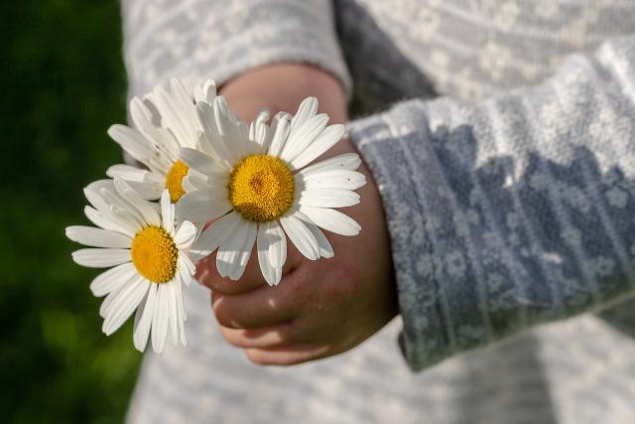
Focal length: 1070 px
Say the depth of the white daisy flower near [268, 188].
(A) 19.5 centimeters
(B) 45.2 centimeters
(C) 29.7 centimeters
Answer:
(C)
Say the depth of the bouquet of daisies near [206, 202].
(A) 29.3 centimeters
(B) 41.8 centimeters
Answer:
(A)
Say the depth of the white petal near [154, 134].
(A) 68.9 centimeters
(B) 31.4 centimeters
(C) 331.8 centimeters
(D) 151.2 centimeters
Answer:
(B)
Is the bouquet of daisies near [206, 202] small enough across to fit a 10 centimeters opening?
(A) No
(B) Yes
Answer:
(B)
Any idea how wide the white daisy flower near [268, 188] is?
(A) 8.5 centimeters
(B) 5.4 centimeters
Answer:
(B)
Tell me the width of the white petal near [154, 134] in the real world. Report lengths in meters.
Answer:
0.007 meters.
